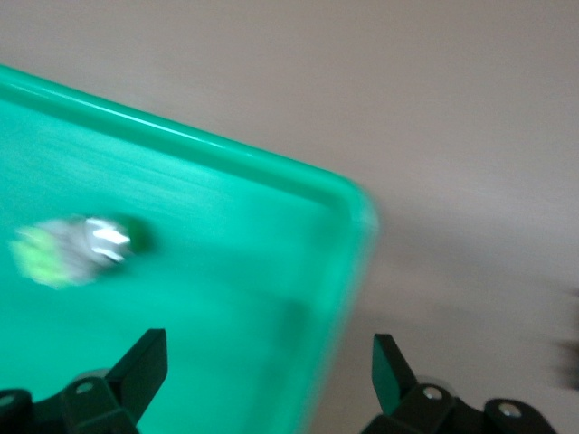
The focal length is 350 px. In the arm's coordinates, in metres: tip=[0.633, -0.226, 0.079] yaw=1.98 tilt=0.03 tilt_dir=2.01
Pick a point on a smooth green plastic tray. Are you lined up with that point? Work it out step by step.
Smooth green plastic tray: at (250, 273)
Where the gripper would land: (274, 299)
Gap right in the picture ~ -0.017 m
Gap up in the picture ~ 0.019 m
Picture right, in the arm's axes = (cos(yaw), sin(yaw)) = (cos(1.98), sin(1.98)) = (-0.398, 0.917)
Picture up, in the arm's axes = (-sin(yaw), cos(yaw)) = (-0.917, -0.398)
Move = gap right * picture right + gap up * picture up = -0.017 * (-0.398, 0.917) + 0.019 * (-0.917, -0.398) = (-0.011, -0.023) m
New position = tip + move = (0.633, -0.226) + (-0.011, -0.023) = (0.622, -0.249) m
Length of the move = sqrt((-0.011)**2 + (-0.023)**2) = 0.025 m
Lined up (within 0.02 m)? 0.025 >= 0.02, so no
